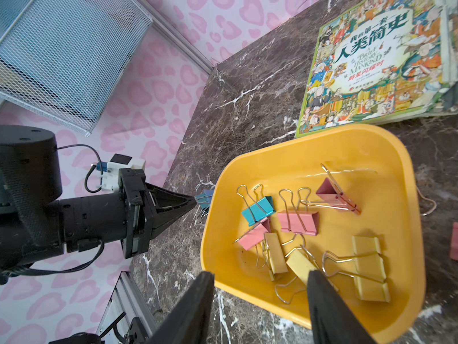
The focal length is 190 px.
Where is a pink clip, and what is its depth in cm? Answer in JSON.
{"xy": [309, 218], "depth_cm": 22.9}
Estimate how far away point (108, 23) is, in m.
0.473
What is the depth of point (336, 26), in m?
0.346
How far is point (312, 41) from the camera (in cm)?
38.6
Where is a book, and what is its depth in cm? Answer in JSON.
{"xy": [384, 75], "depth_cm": 24.4}
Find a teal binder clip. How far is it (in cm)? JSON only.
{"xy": [262, 209], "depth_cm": 28.6}
